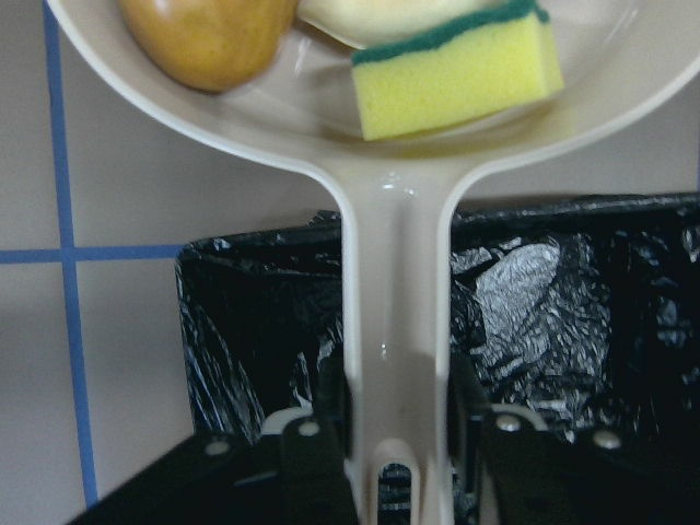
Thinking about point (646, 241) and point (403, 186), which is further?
point (646, 241)

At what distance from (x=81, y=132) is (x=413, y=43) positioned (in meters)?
0.291

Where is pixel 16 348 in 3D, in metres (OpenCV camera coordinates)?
(-0.250, 0.064, 0.372)

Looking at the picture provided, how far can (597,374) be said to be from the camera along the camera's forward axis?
1.130 ft

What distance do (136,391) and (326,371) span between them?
29.1 cm

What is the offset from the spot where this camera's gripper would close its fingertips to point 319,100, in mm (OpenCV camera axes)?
(-26, -99, 33)

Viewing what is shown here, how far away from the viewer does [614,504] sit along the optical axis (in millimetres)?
98

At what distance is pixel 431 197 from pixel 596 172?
0.867 feet

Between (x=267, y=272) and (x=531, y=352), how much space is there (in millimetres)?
182

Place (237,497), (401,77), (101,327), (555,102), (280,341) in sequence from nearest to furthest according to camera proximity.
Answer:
(237,497), (401,77), (555,102), (280,341), (101,327)

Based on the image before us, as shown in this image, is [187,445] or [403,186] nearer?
[187,445]

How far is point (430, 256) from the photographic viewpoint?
0.140 metres

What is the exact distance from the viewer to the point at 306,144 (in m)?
0.171

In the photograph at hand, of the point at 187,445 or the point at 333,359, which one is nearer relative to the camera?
the point at 187,445

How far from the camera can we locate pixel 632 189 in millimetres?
358

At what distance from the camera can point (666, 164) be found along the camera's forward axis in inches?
14.16

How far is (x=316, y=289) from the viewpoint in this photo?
12.78 inches

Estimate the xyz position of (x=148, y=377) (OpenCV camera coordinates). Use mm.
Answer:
(-156, 86, 378)

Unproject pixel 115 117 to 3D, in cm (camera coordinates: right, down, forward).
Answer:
(-17.1, -10.1, 35.7)

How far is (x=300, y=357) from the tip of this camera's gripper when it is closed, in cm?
17.7

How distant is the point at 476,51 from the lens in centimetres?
15.3

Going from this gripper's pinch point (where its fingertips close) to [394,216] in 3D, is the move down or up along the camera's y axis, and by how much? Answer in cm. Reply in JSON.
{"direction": "up", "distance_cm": 5.1}

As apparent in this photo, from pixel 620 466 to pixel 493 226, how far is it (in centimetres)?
23.9

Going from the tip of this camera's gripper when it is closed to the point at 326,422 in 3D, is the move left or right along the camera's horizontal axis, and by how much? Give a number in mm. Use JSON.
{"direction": "left", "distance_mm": 19}

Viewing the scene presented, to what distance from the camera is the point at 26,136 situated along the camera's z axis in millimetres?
359

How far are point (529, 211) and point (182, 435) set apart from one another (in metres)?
0.290

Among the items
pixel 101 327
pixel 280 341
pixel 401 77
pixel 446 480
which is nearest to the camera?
pixel 446 480
